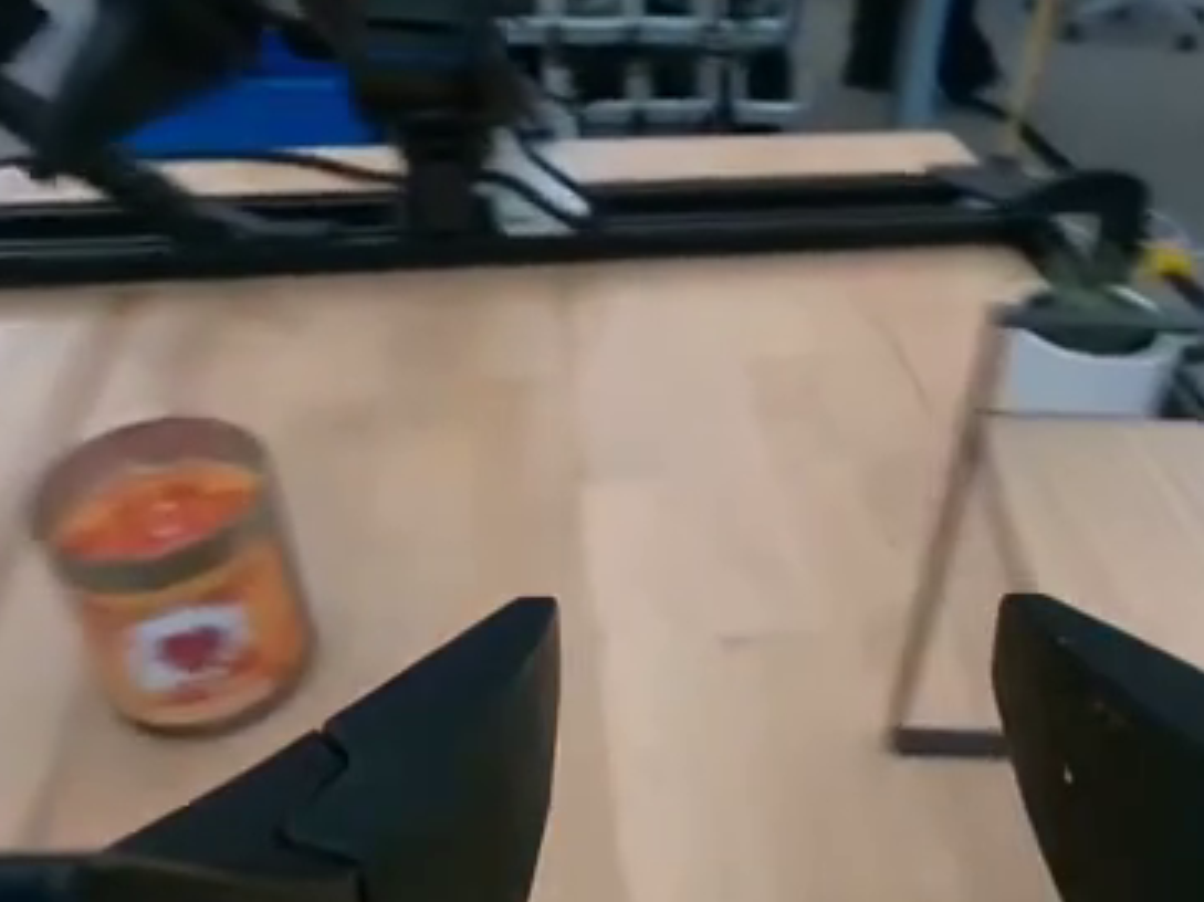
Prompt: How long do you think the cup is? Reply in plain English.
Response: I'd say 11.2cm.

